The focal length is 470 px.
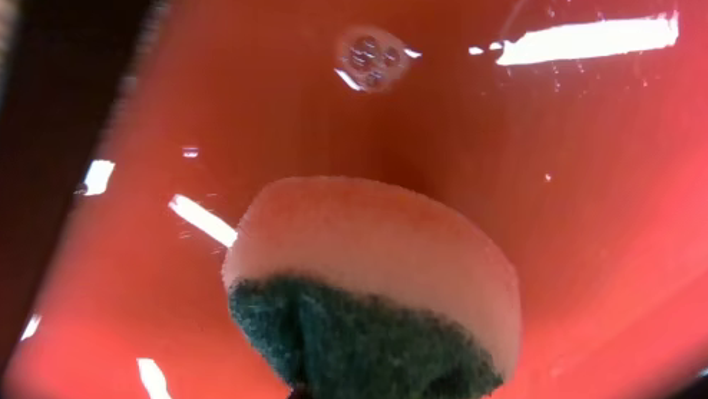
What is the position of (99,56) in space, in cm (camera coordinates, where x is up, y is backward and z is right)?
(3.0, -9.7, -5.3)

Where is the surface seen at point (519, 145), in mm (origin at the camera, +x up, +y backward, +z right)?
(13, -111, 39)

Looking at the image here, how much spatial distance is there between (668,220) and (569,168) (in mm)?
29

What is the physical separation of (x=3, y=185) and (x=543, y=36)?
118 mm

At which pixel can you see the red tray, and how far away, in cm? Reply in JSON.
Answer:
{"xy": [572, 180], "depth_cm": 11.3}

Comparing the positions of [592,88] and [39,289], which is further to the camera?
[39,289]

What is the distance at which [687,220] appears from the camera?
114mm

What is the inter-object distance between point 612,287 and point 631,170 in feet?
0.11

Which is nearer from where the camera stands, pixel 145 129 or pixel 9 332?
pixel 145 129

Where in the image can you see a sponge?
(371, 287)

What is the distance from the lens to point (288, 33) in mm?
105

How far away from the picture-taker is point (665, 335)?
0.13 m

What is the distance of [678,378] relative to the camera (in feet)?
0.44

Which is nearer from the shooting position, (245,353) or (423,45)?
(423,45)

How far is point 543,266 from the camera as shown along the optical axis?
0.12 m

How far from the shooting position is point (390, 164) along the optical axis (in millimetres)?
116

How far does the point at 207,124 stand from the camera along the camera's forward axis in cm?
11.5

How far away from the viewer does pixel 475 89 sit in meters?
0.11

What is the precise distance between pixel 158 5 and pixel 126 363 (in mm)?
116
